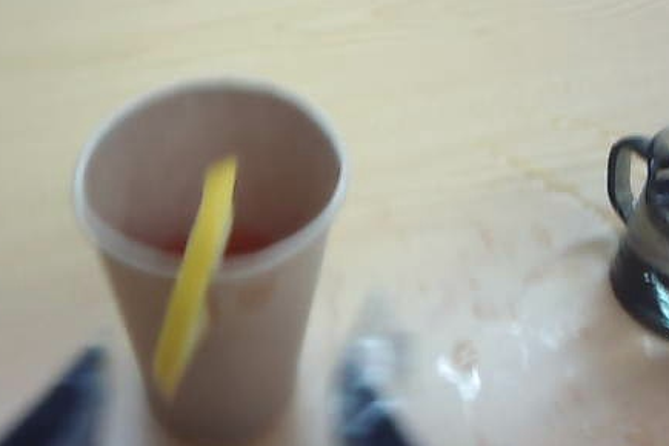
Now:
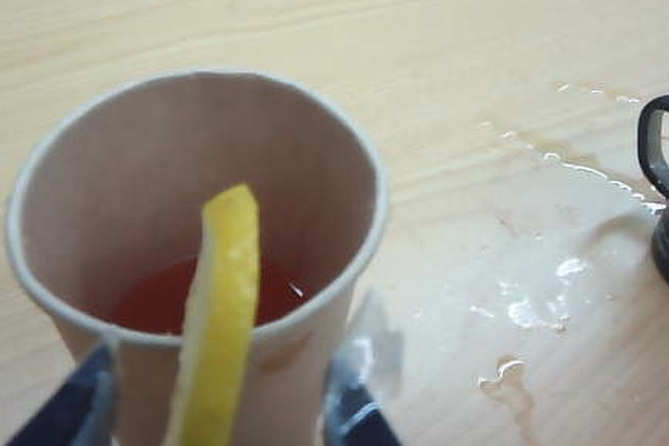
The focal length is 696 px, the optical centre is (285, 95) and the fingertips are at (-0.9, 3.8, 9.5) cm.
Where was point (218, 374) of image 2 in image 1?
[193, 284]
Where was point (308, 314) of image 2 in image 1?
[272, 261]
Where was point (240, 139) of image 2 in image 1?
[251, 138]
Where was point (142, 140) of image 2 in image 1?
[177, 132]
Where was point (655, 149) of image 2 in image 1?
[623, 184]
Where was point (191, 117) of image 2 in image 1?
[215, 118]
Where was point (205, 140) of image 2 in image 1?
[224, 136]
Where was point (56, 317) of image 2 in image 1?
[98, 251]
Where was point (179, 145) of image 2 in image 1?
[204, 138]
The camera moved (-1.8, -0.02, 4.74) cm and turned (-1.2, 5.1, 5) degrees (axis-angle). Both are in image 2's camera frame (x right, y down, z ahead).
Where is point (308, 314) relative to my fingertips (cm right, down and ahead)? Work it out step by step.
Match in image 1: (272, 261)
Lens distortion: small
With the camera's turn undone = (272, 261) rotated by (1.2, -5.1, -5) degrees = (224, 250)
Shift in x = 224 - 308 = -84 px
Pixels from centre = 224 - 285 = -61 px
Depth = (focal length · move right - pixels from centre · move ahead) / shift = (696 · (-1.8) - (-61) · 4.74) / (-84) = (-1252.8 - (-289.14)) / (-84) = -963.66 / (-84) = 11.5 cm
Right of the camera = (x - centre x) · depth / focal length = (308 - 285) · 11.5 / 696 = 0.4 cm
Down from the camera = (y - centre y) · depth / focal length = (314 - 95) · 11.5 / 696 = 3.6 cm
Offset = (right, down, depth) - fingertips = (0.4, 3.6, 11.5) - (-0.9, 3.8, 9.5) = (1.3, -0.2, 2.0) cm
Is that point where the fingertips would close? no
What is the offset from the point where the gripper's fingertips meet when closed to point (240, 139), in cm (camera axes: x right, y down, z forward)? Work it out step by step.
Match in image 1: (251, 138)
Lens distortion: small
With the camera's turn undone = (251, 138) rotated by (1.2, -5.1, -5) degrees = (192, 129)
Shift in x = 192 - 240 = -48 px
Pixels from centre = 192 - 285 = -93 px
Depth = (focal length · move right - pixels from centre · move ahead) / shift = (696 · (-1.8) - (-93) · 4.74) / (-48) = (-1252.8 - (-440.82)) / (-48) = -811.98 / (-48) = 16.9 cm
Right of the camera = (x - centre x) · depth / focal length = (240 - 285) · 16.9 / 696 = -1.1 cm
Down from the camera = (y - centre y) · depth / focal length = (139 - 95) · 16.9 / 696 = 1.1 cm
Offset = (right, down, depth) - fingertips = (-1.1, 1.1, 16.9) - (-0.9, 3.8, 9.5) = (-0.2, -2.7, 7.4) cm
Is that point where the fingertips would close? no
